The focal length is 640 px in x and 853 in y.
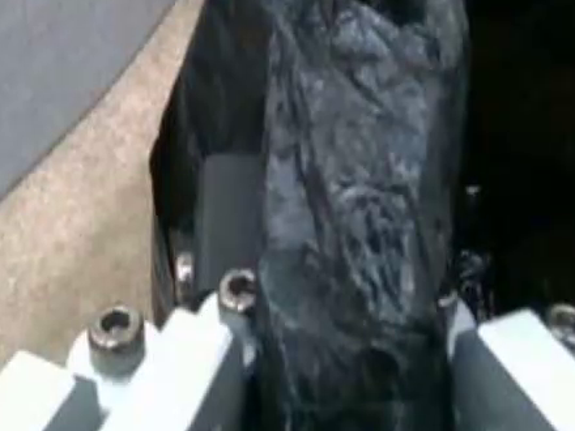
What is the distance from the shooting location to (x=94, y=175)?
59.7 cm

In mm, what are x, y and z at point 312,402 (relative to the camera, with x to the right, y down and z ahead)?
(3, 20, 94)

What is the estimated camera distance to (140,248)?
56.3 cm

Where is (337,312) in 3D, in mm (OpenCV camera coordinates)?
(7, 10, 93)

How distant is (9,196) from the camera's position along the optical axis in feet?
1.874

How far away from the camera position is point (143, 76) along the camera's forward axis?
2.174 feet

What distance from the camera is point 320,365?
0.093 metres

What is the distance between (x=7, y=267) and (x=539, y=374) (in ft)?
1.748

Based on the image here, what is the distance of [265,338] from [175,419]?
0.064 ft

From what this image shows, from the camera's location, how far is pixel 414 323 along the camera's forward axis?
0.301ft

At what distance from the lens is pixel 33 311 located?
52.5 cm

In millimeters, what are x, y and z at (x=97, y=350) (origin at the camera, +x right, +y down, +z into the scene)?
(-28, 15, 94)

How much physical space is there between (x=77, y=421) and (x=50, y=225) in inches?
20.31

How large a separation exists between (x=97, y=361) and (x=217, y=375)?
1.9 centimetres

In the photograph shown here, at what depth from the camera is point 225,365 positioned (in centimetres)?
9.1

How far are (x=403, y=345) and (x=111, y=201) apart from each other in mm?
525

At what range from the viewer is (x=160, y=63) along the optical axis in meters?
0.674

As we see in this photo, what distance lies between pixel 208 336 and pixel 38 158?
54.1cm
